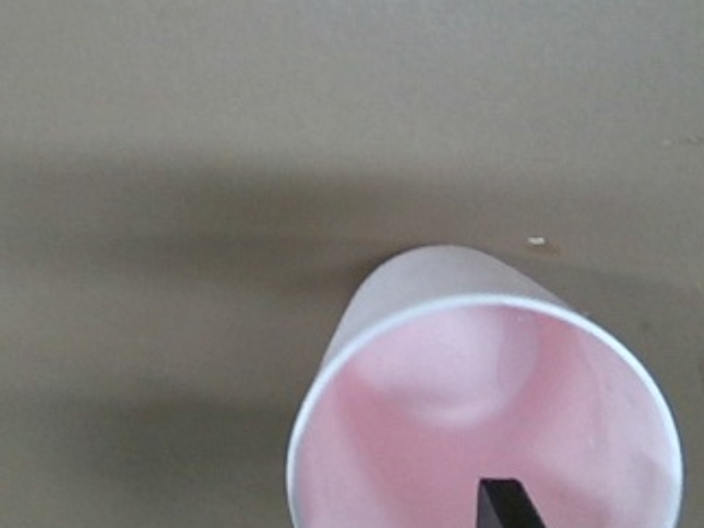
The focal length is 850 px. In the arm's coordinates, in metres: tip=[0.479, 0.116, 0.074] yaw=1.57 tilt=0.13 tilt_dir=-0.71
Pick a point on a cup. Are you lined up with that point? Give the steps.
Cup: at (482, 448)
Where the gripper would land: (275, 337)
Gap right in the image ≈ 0.058 m
Gap up in the image ≈ -0.026 m
Image right, in the arm's axes = (cos(yaw), sin(yaw)) = (cos(1.57), sin(1.57)) = (0.001, 1.000)
Image up, in the arm's axes = (-sin(yaw), cos(yaw)) = (-1.000, 0.001)
Move = gap right × image right + gap up × image up = 0.058 × (0.001, 1.000) + (-0.026) × (-1.000, 0.001) = (0.026, 0.058) m
Goal = tip + move = (0.479, 0.116) + (0.026, 0.058) = (0.505, 0.174) m
Length of the move = √(0.026² + 0.058²) = 0.064 m
Lined up (within 0.02 m)? 0.064 ≥ 0.02, so no
